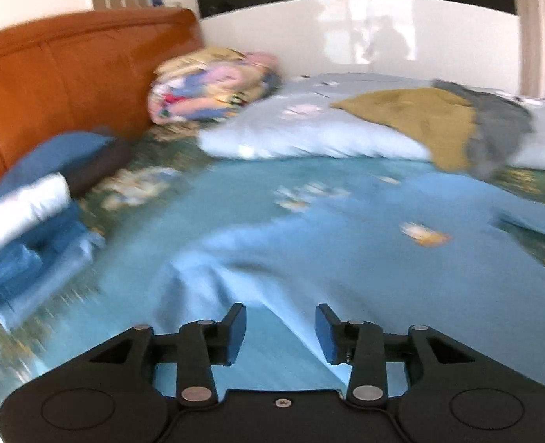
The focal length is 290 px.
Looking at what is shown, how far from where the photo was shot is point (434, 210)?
0.358m

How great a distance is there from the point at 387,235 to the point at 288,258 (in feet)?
0.405

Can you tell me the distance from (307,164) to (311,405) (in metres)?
0.534

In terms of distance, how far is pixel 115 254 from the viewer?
16.10 inches

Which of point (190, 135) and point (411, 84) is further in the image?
point (411, 84)

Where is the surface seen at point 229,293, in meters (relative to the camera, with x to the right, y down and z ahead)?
(-0.047, 0.077, 0.304)

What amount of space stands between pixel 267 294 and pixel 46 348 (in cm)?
28.4

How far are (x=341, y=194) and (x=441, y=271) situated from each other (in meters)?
0.188

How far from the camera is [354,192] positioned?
445 mm

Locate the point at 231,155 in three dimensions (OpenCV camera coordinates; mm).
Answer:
(-89, -142, 618)

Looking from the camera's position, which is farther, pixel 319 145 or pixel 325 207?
pixel 319 145

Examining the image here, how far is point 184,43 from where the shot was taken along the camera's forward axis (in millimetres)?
1308

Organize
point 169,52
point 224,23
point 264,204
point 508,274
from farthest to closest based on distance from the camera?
point 224,23
point 169,52
point 264,204
point 508,274

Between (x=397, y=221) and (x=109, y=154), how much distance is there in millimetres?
718

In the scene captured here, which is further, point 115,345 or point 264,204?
point 264,204

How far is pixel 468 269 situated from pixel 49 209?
55.8cm

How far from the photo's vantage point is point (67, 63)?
0.683m

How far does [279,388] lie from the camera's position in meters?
0.203

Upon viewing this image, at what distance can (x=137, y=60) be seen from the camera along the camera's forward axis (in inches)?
39.05

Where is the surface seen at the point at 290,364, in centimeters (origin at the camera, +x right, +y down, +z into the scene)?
(1.4, 11.7, 22.1)

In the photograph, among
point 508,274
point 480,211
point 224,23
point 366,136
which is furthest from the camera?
point 224,23

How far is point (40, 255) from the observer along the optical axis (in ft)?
1.096

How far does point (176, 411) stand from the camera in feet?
0.169
